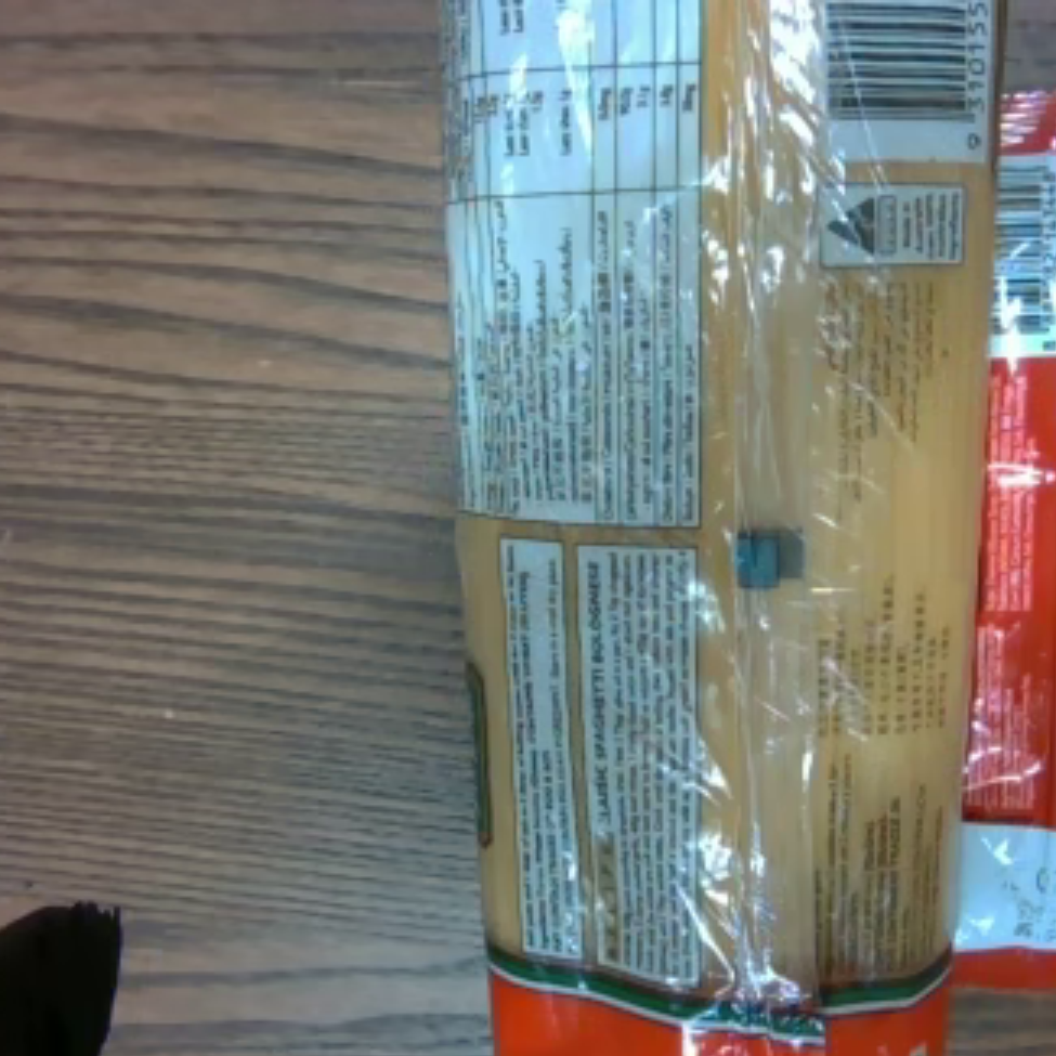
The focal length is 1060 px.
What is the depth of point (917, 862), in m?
0.17
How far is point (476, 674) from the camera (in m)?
0.18
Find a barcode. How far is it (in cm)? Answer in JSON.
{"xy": [1031, 290], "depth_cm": 16.9}
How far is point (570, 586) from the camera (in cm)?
16.4
